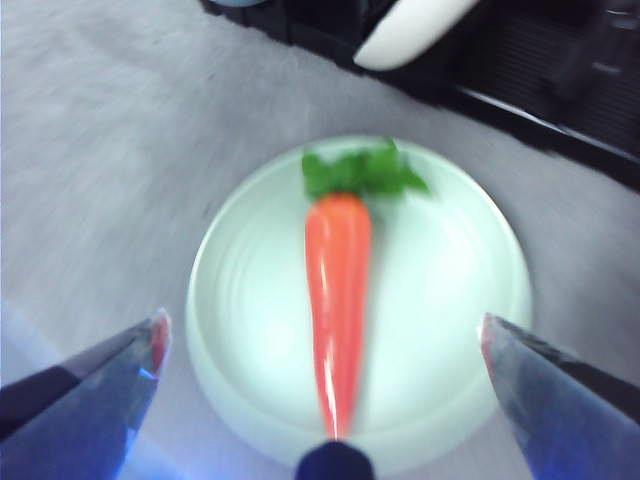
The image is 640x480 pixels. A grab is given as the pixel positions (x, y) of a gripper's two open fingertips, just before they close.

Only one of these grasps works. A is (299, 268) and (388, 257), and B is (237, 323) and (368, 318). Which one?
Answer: A

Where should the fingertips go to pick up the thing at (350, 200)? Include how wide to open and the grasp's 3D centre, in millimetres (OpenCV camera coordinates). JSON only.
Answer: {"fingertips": [[295, 279], [389, 267]], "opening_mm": 61, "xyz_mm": [9, 22, 286]}

